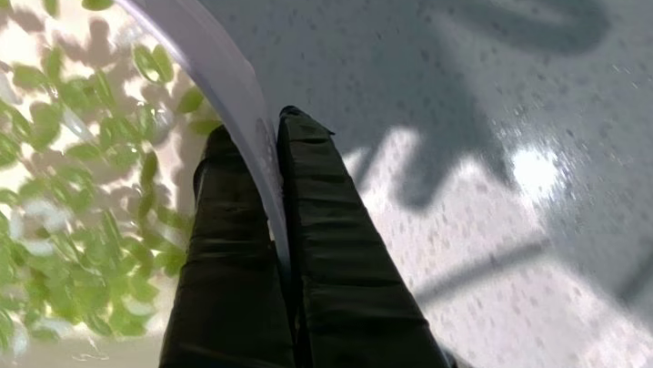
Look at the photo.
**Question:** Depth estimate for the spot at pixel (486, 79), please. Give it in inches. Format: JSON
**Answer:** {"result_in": 8.9}

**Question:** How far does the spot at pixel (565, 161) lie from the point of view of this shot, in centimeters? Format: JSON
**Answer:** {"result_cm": 23.4}

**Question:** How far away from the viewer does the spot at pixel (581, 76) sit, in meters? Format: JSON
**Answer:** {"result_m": 0.222}

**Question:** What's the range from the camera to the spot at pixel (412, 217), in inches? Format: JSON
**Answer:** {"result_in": 9.9}

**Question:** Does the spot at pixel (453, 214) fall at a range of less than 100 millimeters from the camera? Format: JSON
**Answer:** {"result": false}

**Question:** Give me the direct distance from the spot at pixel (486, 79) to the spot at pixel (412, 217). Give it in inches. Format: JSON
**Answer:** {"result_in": 2.5}

